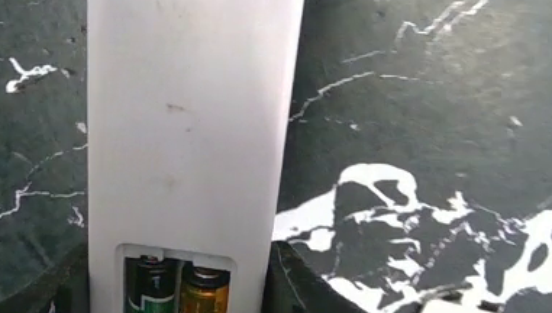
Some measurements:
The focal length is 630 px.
Give the pixel coordinates of the black marbled table. Answer "None" if you can't see it.
(x=541, y=42)
